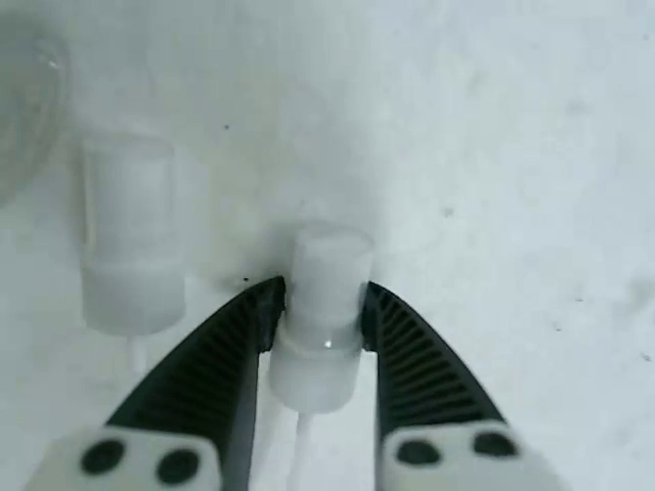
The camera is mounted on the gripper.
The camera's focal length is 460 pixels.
From where the camera stands, is the spot at pixel 491,476 or the spot at pixel 86,364 closer? spot at pixel 491,476
From where the camera stands, is the spot at pixel 630,463 or the spot at pixel 334,345 closer? spot at pixel 334,345
Does the spot at pixel 167,292 lie beyond 70 mm of the camera? Answer yes or no. yes
What's the camera's distance to the spot at pixel 337,147 in millimetres? Roughly is fine. Number only. 110
How far is the spot at pixel 560,266 from where the picture was taken in millimetres? Roughly is fine. Number only. 125
If you stretched a string from the spot at pixel 337,147 straight to the spot at pixel 86,364, how long would it be in millimetres? Roughly is fine. Number only. 96
Please compute the straight-line distance between the spot at pixel 167,292 and the spot at pixel 334,345. I need it in millimetres. Roughly is fine. Number only. 47
